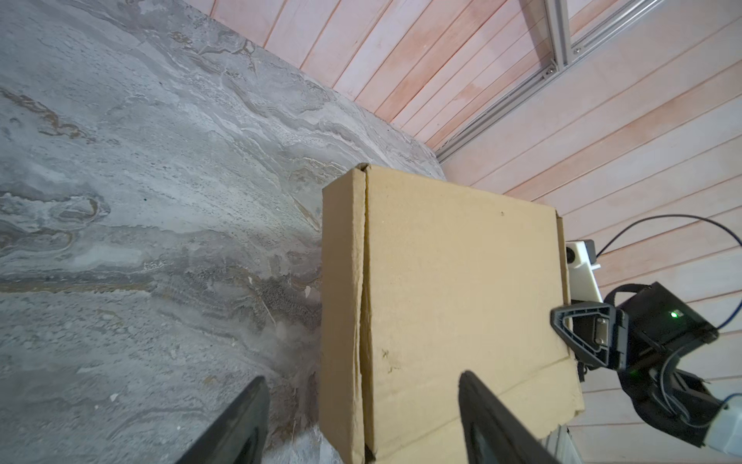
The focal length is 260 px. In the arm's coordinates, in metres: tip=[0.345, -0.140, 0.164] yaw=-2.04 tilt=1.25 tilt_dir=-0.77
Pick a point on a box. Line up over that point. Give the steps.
Box: at (462, 281)
Spot straight below the gripper: (217, 425)
Gap right in the image ≈ 0.104 m
Gap up in the image ≈ 0.080 m
Image right, in the arm's axes = (cos(yaw), sin(yaw)) = (cos(-2.04), sin(-2.04)) = (-0.452, -0.892)
Image up, in the arm's axes = (-sin(yaw), cos(yaw)) = (0.892, -0.452)
Move = gap right × image right + gap up × image up = 0.104 × (-0.452, -0.892) + 0.080 × (0.892, -0.452) = (0.024, -0.129) m
Goal = tip + move = (0.345, -0.140) + (0.024, -0.129) = (0.369, -0.269) m
Distance to move = √(0.024² + (-0.129)²) = 0.131 m
Lined up already (within 0.02 m)? 0.131 ≥ 0.02, so no
